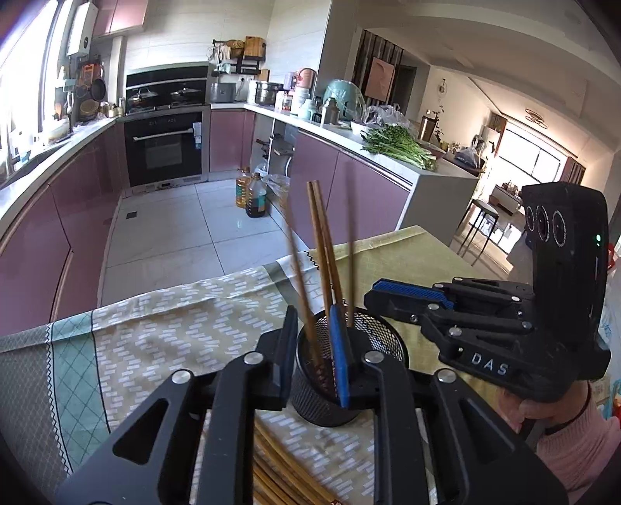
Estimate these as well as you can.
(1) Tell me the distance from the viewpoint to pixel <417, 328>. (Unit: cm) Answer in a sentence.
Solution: Relative to the camera, pixel <417, 328> sits at a depth of 31.1 centimeters.
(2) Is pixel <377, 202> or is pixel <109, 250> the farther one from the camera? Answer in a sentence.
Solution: Of pixel <377, 202> and pixel <109, 250>, the one sitting further away is pixel <109, 250>.
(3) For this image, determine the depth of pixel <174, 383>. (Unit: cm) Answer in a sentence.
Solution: Seen from the camera, pixel <174, 383> lies at a depth of 6.2 centimeters.
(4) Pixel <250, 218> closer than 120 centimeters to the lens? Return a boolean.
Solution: False
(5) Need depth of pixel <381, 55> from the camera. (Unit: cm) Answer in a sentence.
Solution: The camera sees pixel <381, 55> at a depth of 262.7 centimeters.
